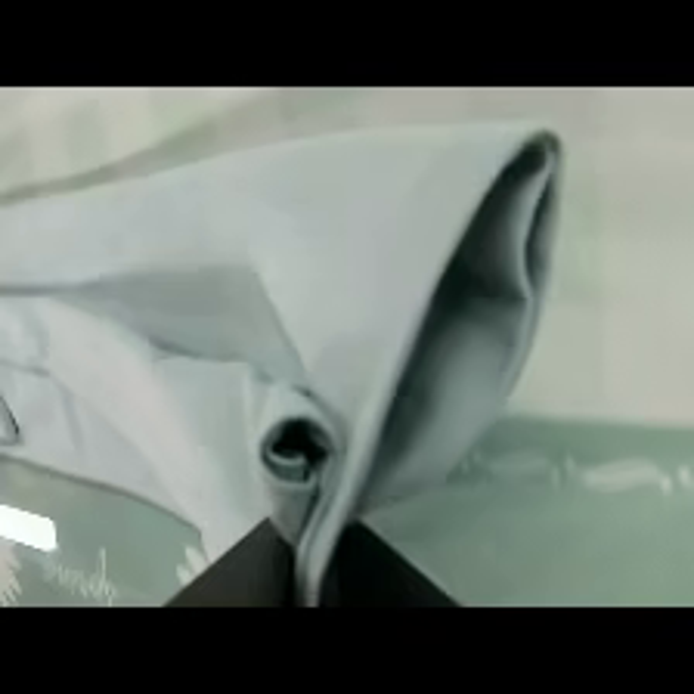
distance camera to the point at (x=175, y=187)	0.34 m
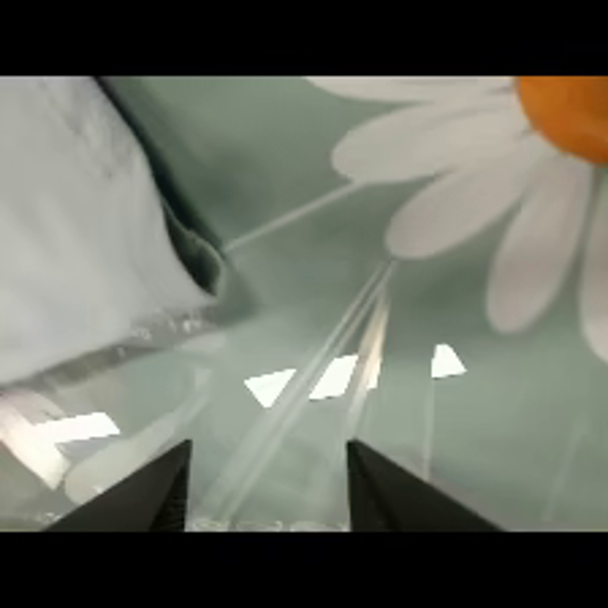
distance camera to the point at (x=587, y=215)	0.13 m
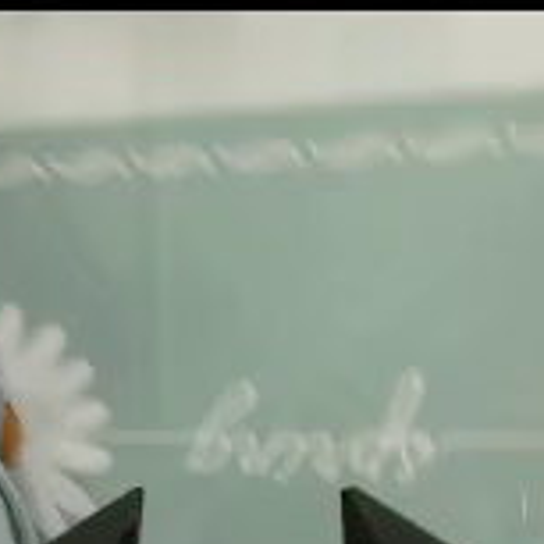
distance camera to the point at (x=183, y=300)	0.34 m
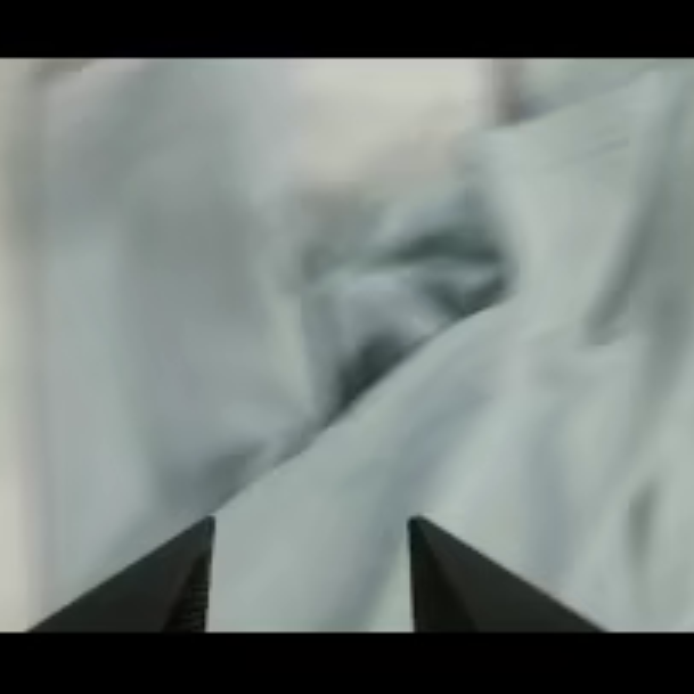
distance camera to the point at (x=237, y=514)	0.30 m
